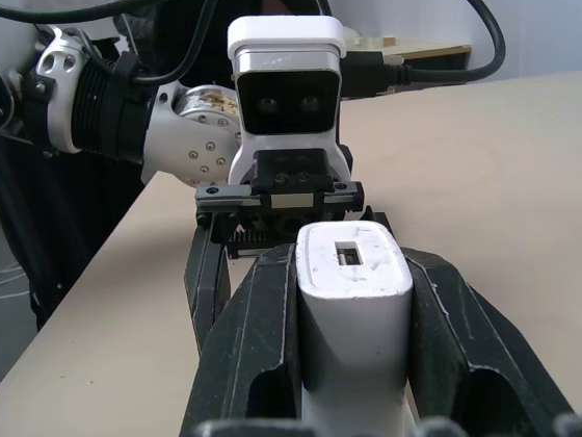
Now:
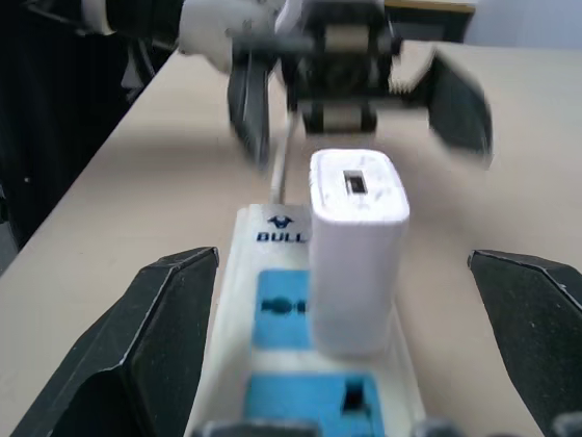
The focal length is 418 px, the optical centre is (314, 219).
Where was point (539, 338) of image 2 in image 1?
on the gripper
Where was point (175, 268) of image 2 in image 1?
on the gripper
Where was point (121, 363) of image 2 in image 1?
on the gripper
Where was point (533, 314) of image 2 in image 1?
on the gripper
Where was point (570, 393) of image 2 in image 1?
on the gripper
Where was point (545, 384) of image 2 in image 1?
on the gripper
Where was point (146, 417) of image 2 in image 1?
on the gripper
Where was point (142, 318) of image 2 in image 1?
on the gripper
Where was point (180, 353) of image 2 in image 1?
on the gripper
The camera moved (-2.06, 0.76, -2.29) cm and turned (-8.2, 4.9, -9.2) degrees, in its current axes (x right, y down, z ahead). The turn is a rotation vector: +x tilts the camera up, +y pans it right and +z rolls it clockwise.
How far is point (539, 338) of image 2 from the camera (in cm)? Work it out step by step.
In image 1: it moves with the camera, so can't triangulate
Estimated depth: about 7.6 cm
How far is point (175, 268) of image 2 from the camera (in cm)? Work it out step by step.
In image 1: it moves with the camera, so can't triangulate
Estimated depth: about 7.8 cm
